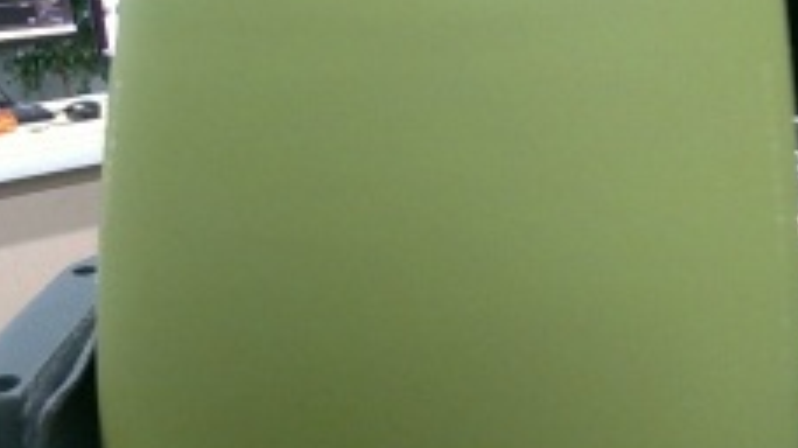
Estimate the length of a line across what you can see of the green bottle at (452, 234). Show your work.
Actual span ≈ 5.7 cm
Edge pixels: (103, 234), (796, 234)
Span in the image = 796 − 103 = 693 px
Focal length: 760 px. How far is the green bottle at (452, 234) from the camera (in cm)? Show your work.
Depth = focal length × actual span / span in the image = 760 × 5.7 / 693 = 6.3 cm
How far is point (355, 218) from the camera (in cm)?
5.7
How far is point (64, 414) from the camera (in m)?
0.07
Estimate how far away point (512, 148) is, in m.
0.06
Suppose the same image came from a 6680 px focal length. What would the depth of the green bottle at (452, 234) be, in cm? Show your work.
Depth = focal length × actual span / span in the image = 6680 × 5.7 / 693 = 54.9 cm
